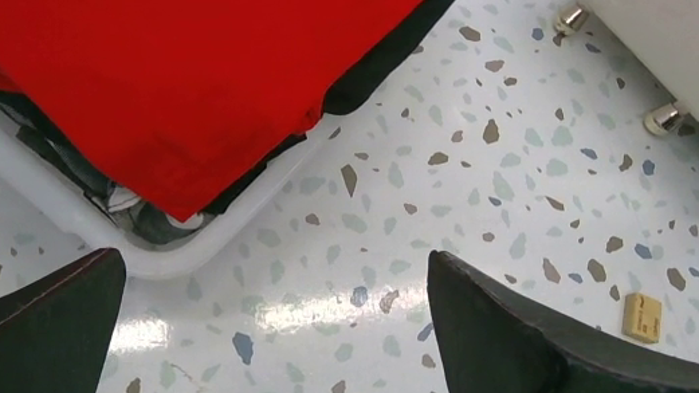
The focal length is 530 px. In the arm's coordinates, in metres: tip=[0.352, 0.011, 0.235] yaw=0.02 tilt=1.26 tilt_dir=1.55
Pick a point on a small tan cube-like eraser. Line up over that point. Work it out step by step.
Small tan cube-like eraser: at (640, 323)
Going straight down, the gripper lands at: (243, 342)
Gap right in the image ≈ 0.295 m
Gap up in the image ≈ 0.013 m
Image right, in the arm's axes = (cos(yaw), sin(yaw)) = (cos(0.02), sin(0.02)) = (1.000, 0.020)
Image up, in the arm's axes = (-sin(yaw), cos(yaw)) = (-0.020, 1.000)
Move = gap right × image right + gap up × image up = 0.295 × (1.000, 0.020) + 0.013 × (-0.020, 1.000) = (0.295, 0.019) m
Target = tip + move = (0.352, 0.011) + (0.295, 0.019) = (0.647, 0.030) m
Distance to move = √(0.295² + 0.019²) = 0.296 m
Lined up before the move (within 0.02 m)? 0.296 ≥ 0.02, so no
